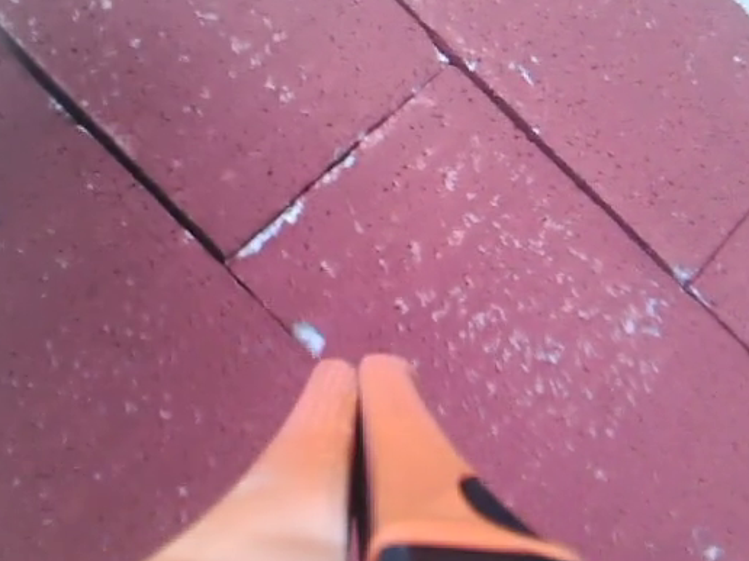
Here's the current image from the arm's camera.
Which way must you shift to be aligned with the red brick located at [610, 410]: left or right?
right
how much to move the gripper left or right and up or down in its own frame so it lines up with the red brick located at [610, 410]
right 88 millimeters, then down 79 millimeters
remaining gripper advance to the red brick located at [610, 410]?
111 millimeters
